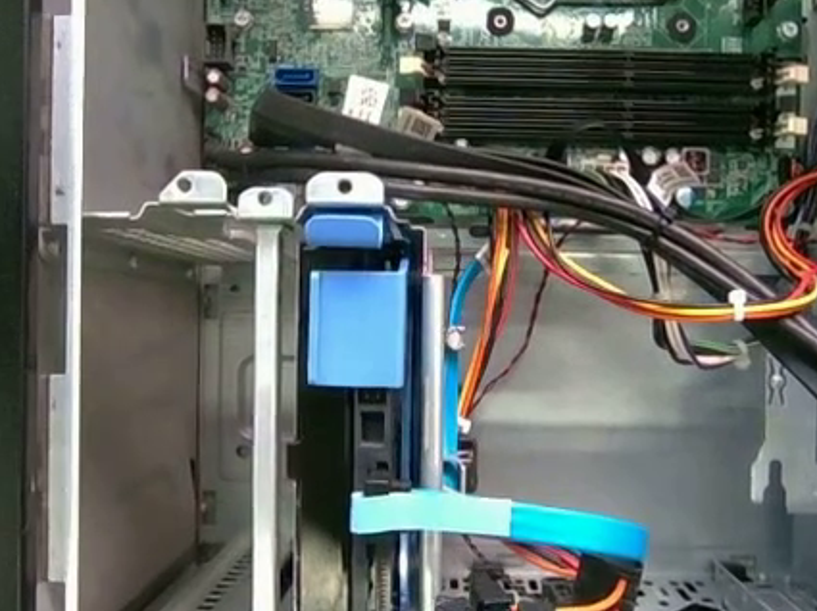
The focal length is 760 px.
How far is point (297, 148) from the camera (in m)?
0.257
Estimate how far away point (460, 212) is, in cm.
31.4
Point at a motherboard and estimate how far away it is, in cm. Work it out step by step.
Pixel: (600, 14)
Edge pixels: (208, 41), (800, 41)
Apparent size = 800 − 208 = 592 px
Actual size ≈ 24.3 cm
Distance from the camera = focal length × actual size ÷ apparent size = 760 × 24.3 ÷ 592 = 31.2 cm
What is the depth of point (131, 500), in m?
0.242
